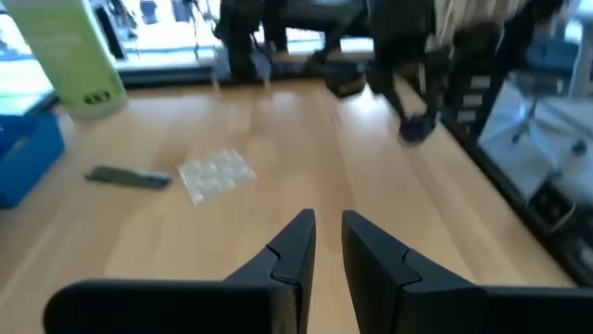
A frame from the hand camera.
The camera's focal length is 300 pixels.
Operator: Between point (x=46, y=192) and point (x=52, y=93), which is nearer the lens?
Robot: Point (x=46, y=192).
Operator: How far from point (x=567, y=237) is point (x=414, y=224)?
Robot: About 15.1 centimetres.
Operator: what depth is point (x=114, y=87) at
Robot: About 55.0 centimetres.
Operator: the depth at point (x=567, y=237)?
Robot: About 31.0 centimetres.
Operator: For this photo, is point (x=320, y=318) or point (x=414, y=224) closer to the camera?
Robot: Point (x=320, y=318).
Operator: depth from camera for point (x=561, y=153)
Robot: About 173.0 centimetres.
